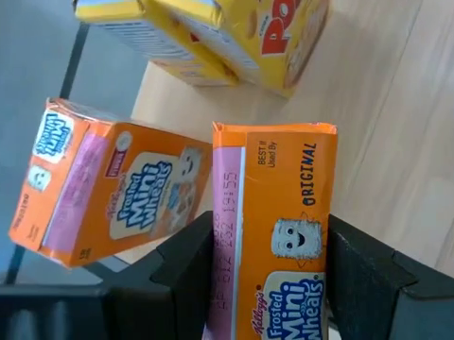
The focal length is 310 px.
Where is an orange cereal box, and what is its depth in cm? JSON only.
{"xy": [277, 190], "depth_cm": 8.2}
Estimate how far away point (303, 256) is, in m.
0.08
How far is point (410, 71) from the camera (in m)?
0.33
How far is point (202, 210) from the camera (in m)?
0.25
